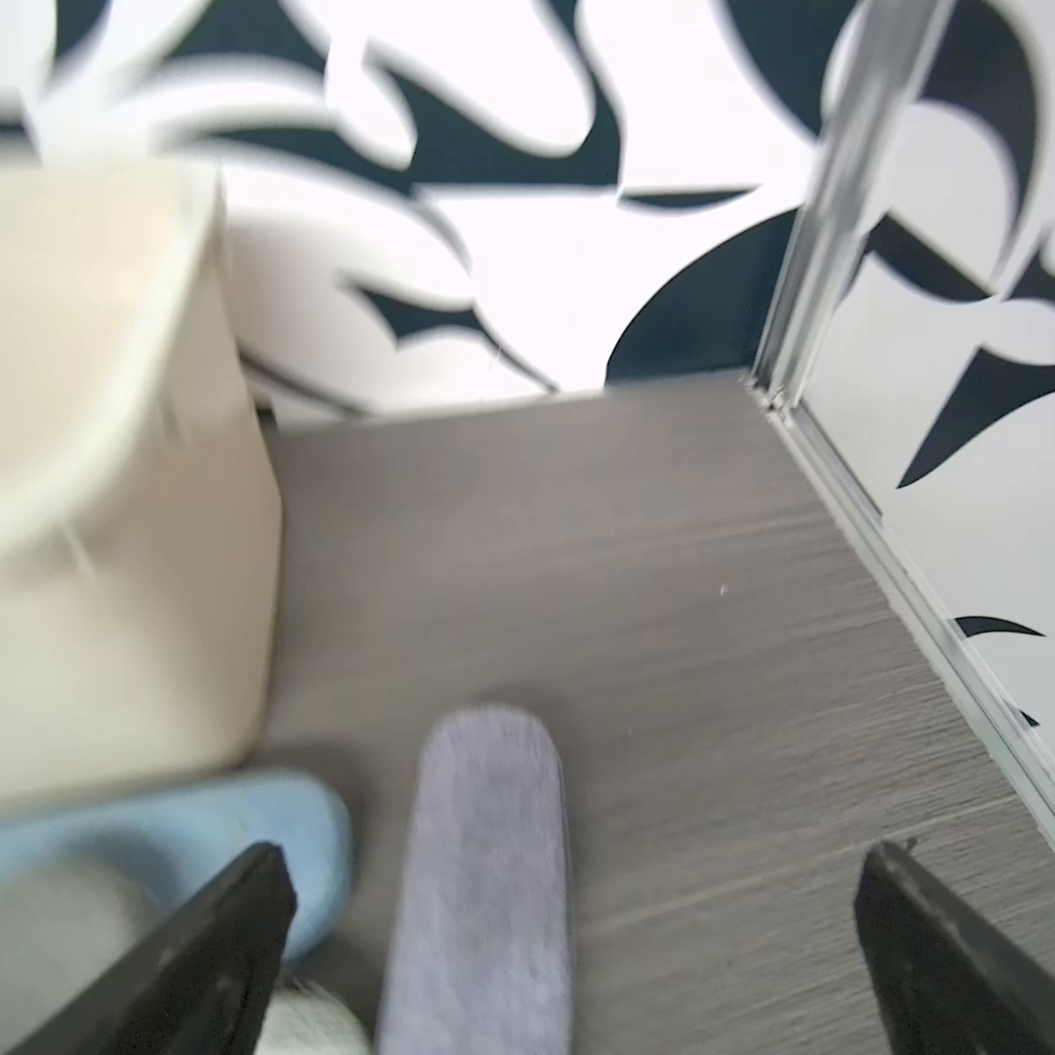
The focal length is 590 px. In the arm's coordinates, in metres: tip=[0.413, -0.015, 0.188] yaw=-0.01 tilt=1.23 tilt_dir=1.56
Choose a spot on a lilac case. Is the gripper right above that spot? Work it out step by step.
Lilac case: at (483, 869)
Going straight down, the gripper lands at: (593, 1027)
Offset right in the picture ≈ -0.041 m
Offset up in the picture ≈ 0.039 m
Picture right, in the arm's axes = (cos(yaw), sin(yaw)) = (cos(-0.01), sin(-0.01)) = (1.000, -0.010)
Picture up, in the arm's axes = (-sin(yaw), cos(yaw)) = (0.010, 1.000)
Move = offset right * picture right + offset up * picture up = -0.041 * (1.000, -0.010) + 0.039 * (0.010, 1.000) = (-0.041, 0.039) m
Goal = tip + move = (0.413, -0.015) + (-0.041, 0.039) = (0.372, 0.024) m
Length of the move = sqrt((-0.041)^2 + 0.039^2) = 0.057 m
Lined up (within 0.02 m)? 0.057 >= 0.02, so no
